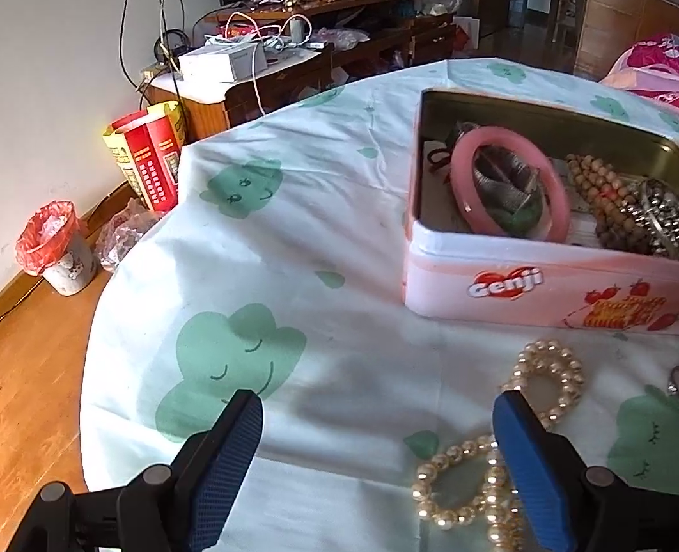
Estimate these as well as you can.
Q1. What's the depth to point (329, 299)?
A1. The depth is 16.5 cm.

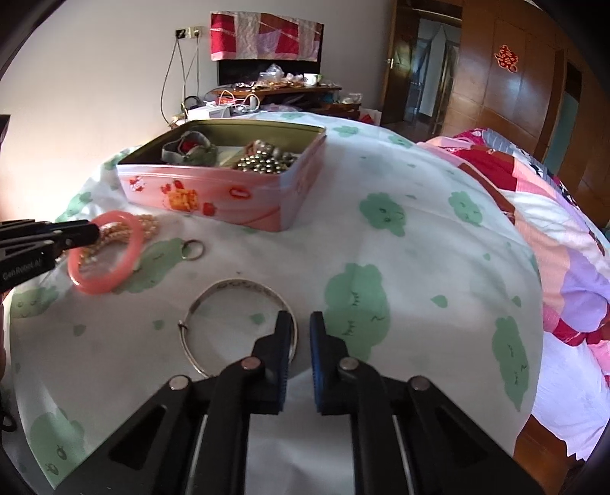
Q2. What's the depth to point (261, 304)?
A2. The depth is 13.3 cm.

